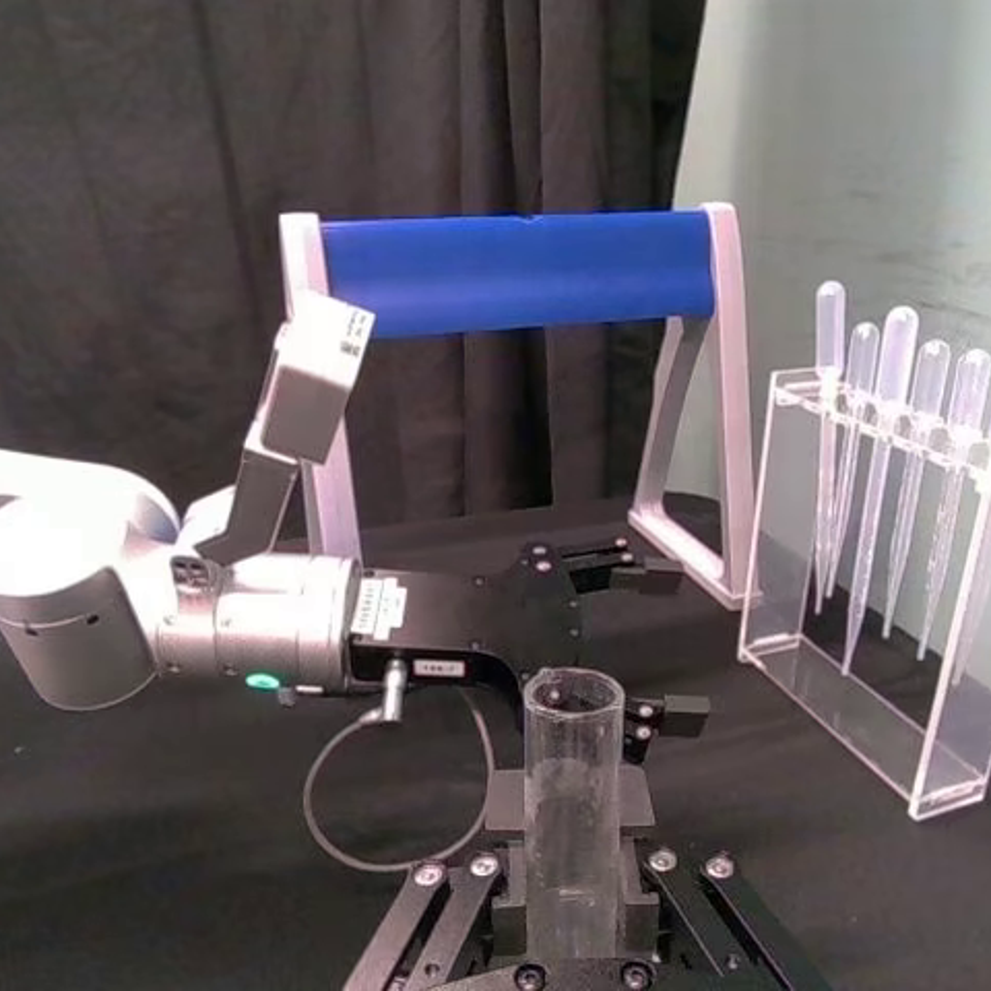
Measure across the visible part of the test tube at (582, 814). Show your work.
Physical span ~ 1.7 cm
Edge pixels: (525, 814), (618, 814)
Span in the image = 618 - 525 = 93 px
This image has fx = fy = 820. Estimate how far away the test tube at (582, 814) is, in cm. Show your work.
Distance from the camera = focal length * physical span / span in the image = 820 * 1.7 / 93 = 15.0 cm
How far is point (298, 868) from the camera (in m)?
0.374
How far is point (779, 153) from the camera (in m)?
1.058
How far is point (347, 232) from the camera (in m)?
0.468
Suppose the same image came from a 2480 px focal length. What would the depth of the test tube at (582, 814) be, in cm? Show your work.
Distance from the camera = focal length * physical span / span in the image = 2480 * 1.7 / 93 = 45.3 cm
